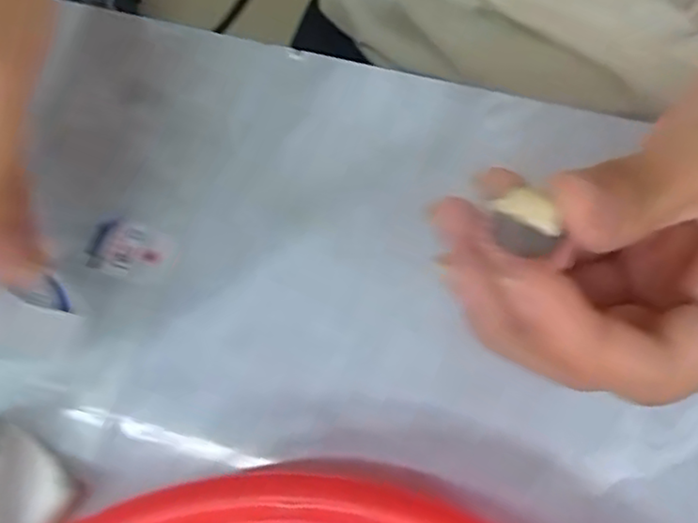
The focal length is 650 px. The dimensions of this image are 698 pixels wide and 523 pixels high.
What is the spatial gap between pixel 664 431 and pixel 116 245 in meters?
0.182

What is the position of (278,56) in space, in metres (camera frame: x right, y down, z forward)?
(-0.025, -0.073, 0.231)

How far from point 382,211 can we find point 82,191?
4.05 inches

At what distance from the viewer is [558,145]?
0.683 feet

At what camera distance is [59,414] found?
0.692 feet

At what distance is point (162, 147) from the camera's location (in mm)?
228

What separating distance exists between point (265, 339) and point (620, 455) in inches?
4.42

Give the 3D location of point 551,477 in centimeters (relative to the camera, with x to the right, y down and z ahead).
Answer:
(5.9, 6.3, 18.6)

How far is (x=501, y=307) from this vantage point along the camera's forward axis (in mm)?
131

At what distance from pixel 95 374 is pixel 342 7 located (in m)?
0.268

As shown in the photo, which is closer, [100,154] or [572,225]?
[572,225]

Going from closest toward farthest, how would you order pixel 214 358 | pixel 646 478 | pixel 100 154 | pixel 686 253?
pixel 686 253 → pixel 646 478 → pixel 214 358 → pixel 100 154

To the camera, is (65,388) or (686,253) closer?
(686,253)

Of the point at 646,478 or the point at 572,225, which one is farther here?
the point at 646,478

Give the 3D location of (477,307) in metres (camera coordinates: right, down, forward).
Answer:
(0.028, 0.010, 0.137)

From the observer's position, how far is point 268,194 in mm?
220

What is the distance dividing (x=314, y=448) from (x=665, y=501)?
4.05 inches

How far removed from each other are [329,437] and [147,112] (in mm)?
127

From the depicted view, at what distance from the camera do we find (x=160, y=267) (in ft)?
0.721

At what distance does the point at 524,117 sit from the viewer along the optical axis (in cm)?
21.4

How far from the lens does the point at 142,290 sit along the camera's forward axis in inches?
8.59

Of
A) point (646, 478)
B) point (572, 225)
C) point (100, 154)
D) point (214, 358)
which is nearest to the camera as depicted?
point (572, 225)

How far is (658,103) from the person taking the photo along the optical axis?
0.303 meters
